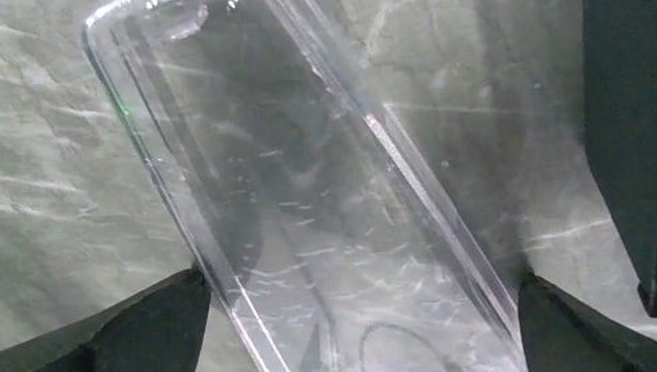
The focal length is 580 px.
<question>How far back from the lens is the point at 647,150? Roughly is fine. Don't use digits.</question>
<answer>eight centimetres</answer>
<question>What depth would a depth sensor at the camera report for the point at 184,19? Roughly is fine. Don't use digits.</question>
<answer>eleven centimetres</answer>
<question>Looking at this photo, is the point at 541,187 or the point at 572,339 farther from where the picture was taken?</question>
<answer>the point at 541,187</answer>
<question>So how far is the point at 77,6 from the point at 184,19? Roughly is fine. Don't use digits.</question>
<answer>two centimetres</answer>
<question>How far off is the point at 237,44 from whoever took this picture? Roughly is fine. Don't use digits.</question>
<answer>eleven centimetres</answer>
